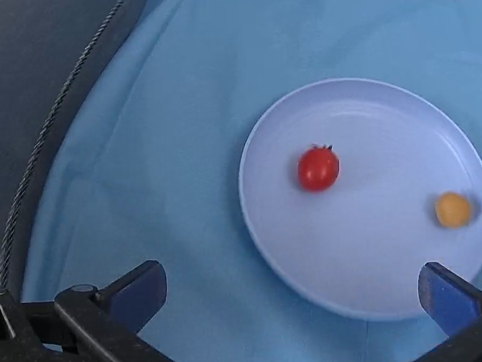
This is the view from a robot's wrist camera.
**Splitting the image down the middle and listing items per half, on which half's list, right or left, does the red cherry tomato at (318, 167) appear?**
Right.

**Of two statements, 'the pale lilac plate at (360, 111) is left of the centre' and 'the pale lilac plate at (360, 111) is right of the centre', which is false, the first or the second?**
The first.

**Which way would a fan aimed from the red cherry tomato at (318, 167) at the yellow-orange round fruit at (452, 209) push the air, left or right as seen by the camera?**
Right.

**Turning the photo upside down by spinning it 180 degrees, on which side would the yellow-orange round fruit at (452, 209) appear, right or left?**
Left.

